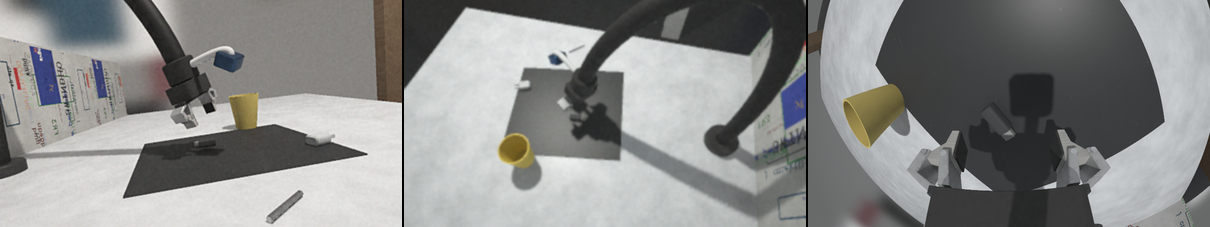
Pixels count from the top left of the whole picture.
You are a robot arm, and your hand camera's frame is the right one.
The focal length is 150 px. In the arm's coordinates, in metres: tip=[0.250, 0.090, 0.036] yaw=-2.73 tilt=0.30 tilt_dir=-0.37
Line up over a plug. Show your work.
Plug: at (998, 122)
Spot straight below the gripper: (1019, 107)
Error right in the image ≈ -0.020 m
Error up in the image ≈ -0.012 m
Image right, in the arm's axes = (cos(yaw), sin(yaw)) = (cos(-2.73), sin(-2.73)) = (-0.916, -0.400)
Image up, in the arm's axes = (-sin(yaw), cos(yaw)) = (0.400, -0.916)
Move = error right * image right + error up * image up = -0.020 * (-0.916, -0.400) + (-0.012) * (0.400, -0.916) = (0.014, 0.019) m
Target = tip + move = (0.250, 0.090) + (0.014, 0.019) = (0.264, 0.109) m
Length of the move = sqrt(0.014^2 + 0.019^2) = 0.024 m
Lined up already (within 0.02 m)? 0.024 >= 0.02, so no
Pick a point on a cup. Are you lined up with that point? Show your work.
Cup: at (873, 112)
Spot straight below the gripper: (1019, 107)
Error right in the image ≈ -0.175 m
Error up in the image ≈ 0.010 m (measured in the arm's xy plane; from this camera angle, the point appears below the landing spot)
Image right, in the arm's axes = (cos(yaw), sin(yaw)) = (cos(-2.73), sin(-2.73)) = (-0.916, -0.400)
Image up, in the arm's axes = (-sin(yaw), cos(yaw)) = (0.400, -0.916)
Move = error right * image right + error up * image up = -0.175 * (-0.916, -0.400) + 0.010 * (0.400, -0.916) = (0.164, 0.061) m
Target = tip + move = (0.250, 0.090) + (0.164, 0.061) = (0.414, 0.151) m
Length of the move = sqrt(0.164^2 + 0.061^2) = 0.175 m
Lined up (within 0.02 m)? 0.175 >= 0.02, so no
